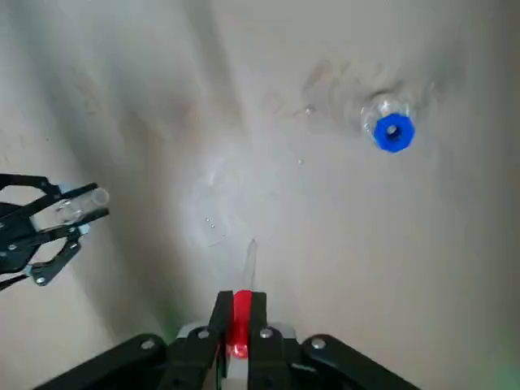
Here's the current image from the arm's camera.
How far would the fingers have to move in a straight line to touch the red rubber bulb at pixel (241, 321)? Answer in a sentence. The Euclidean distance from the gripper fingertips to the red rubber bulb at pixel (241, 321) is 17 millimetres.
